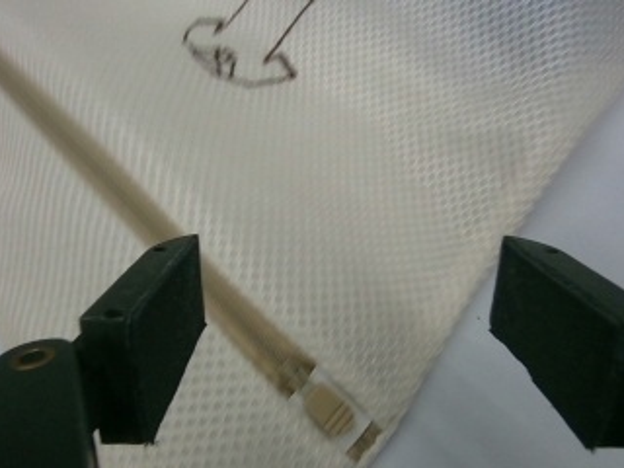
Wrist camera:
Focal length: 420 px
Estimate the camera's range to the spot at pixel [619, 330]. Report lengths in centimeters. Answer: 6.5 cm
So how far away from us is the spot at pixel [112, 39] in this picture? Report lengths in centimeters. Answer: 20.4 cm
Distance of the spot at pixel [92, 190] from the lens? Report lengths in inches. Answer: 6.7 in
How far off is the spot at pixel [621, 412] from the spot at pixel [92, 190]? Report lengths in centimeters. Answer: 17.7 cm
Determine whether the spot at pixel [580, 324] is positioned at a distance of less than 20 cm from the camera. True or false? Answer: true
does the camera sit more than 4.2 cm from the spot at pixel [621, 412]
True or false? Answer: true
